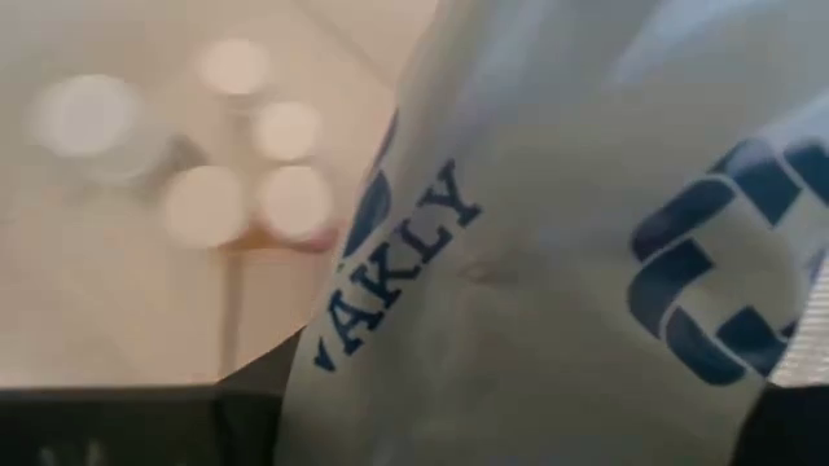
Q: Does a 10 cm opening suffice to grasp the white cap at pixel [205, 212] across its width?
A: Yep.
